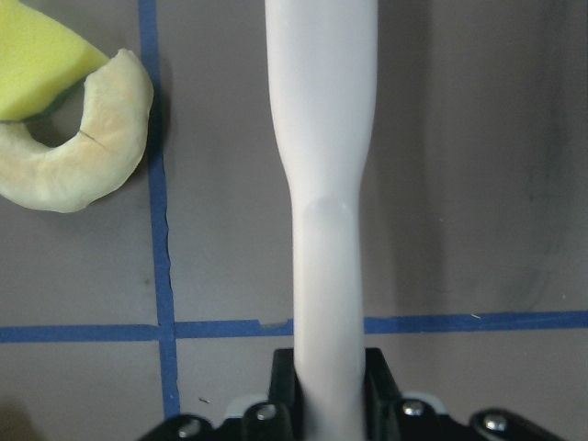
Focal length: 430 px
Looking through the camera, point (234, 227) is about 24.2 cm away.
Of the pair the yellow-green sponge wedge at (40, 56) and the white brush at (322, 138), the one farther out is the yellow-green sponge wedge.
Relative to the camera, point (451, 71) sits at a depth of 22.8 cm.
Of the two, point (24, 195) and point (319, 403), the one nearest the camera is point (319, 403).
The direct distance between point (451, 71) and the yellow-green sponge wedge at (40, 56) works out to 21.4 cm.
From the white brush at (322, 138) to point (319, 403) it is 8.7 cm.
